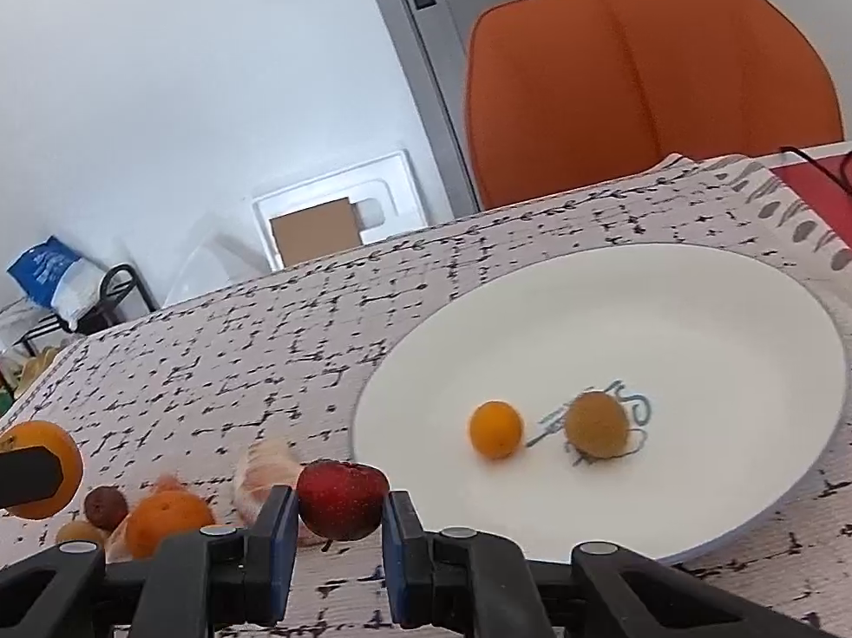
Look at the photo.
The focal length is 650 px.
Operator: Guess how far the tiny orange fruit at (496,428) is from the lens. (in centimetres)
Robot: 26.1 cm or so.
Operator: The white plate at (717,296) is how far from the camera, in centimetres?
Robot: The white plate at (717,296) sits about 26.7 cm away.
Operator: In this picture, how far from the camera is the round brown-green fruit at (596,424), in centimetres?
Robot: Somewhere near 23.6 cm.
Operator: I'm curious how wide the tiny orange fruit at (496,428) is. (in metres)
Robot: It measures about 0.024 m.
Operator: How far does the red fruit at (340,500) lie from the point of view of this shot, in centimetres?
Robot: Roughly 13.3 cm from the viewpoint.
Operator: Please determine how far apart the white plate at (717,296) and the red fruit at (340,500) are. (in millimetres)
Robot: I'd say 228 mm.
